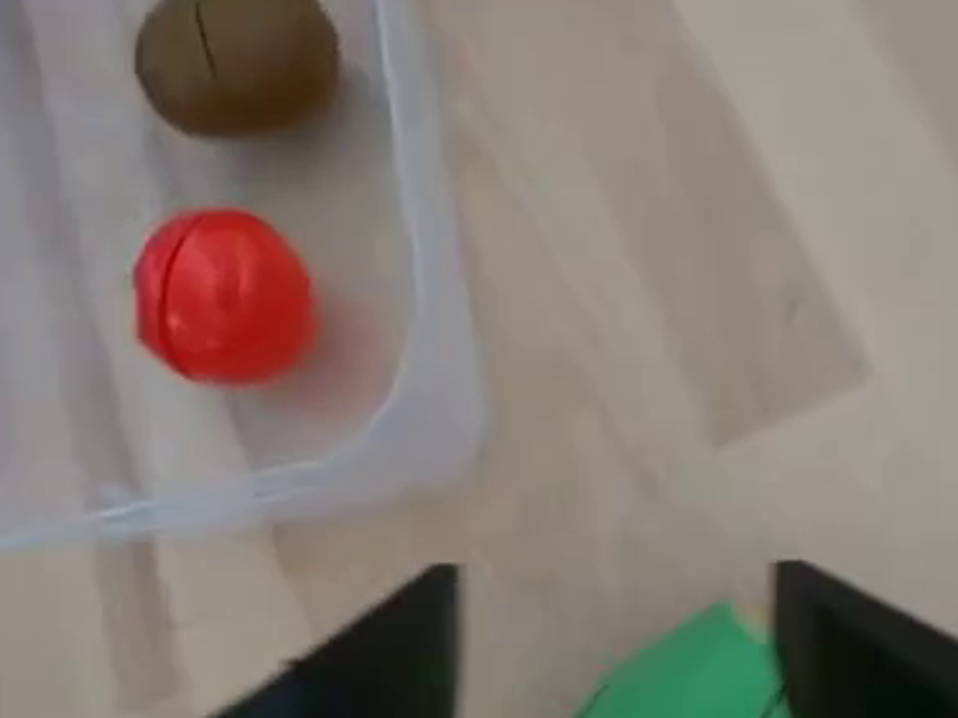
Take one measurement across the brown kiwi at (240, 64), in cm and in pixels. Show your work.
Real size ≈ 6.4 cm
Edge pixels: (136, 64), (337, 64)
Size in the image = 337 − 136 = 201 px
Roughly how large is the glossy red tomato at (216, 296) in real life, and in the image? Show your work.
Real size ≈ 4.8 cm
Edge pixels: (138, 296), (312, 296)
Size in the image = 312 − 138 = 174 px
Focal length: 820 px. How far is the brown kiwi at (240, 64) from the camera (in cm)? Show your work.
Distance from the camera = focal length × real size ÷ size in the image = 820 × 6.4 ÷ 201 = 26.1 cm
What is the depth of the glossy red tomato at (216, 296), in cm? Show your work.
Distance from the camera = focal length × real size ÷ size in the image = 820 × 4.8 ÷ 174 = 22.6 cm
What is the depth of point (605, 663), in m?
0.23
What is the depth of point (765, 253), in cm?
24.3
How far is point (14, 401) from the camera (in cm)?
30.5
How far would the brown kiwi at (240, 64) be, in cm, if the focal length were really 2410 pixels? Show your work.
Distance from the camera = focal length × real size ÷ size in the image = 2410 × 6.4 ÷ 201 = 76.7 cm
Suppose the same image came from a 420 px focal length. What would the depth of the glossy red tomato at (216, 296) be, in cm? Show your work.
Distance from the camera = focal length × real size ÷ size in the image = 420 × 4.8 ÷ 174 = 11.6 cm
